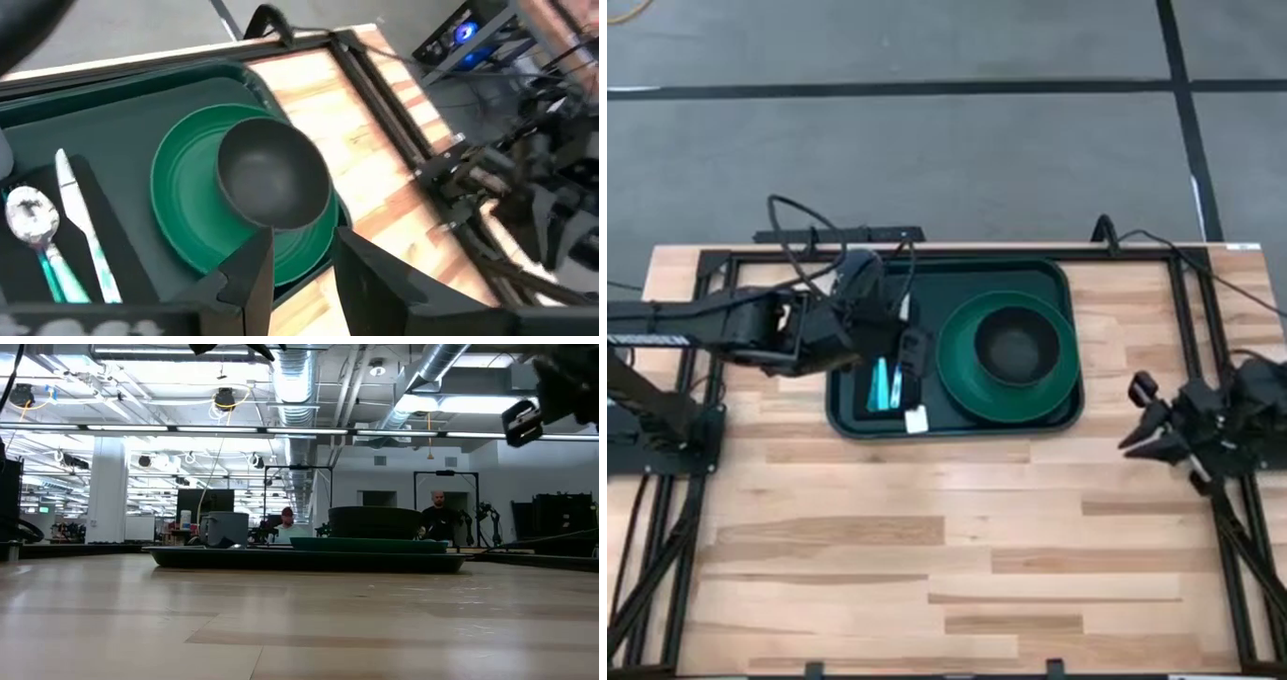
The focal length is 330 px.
What's the horizontal offset of the black napkin located at x=124, y=252 from the tool tip in this view in m?

Left 0.186 m.

To center the gripper on the spoon located at x=32, y=215, go left or right?

Left.

What vertical offset, in the gripper frame, lies between the black napkin located at x=124, y=252 and the gripper's approach axis in m?

Down 0.144 m.

The black napkin located at x=124, y=252 is how far from the camera in m?

0.373 m.

Is the spoon located at x=32, y=215 beyond where the jaws end up after a 0.3 m advance along their pointing direction?

No.

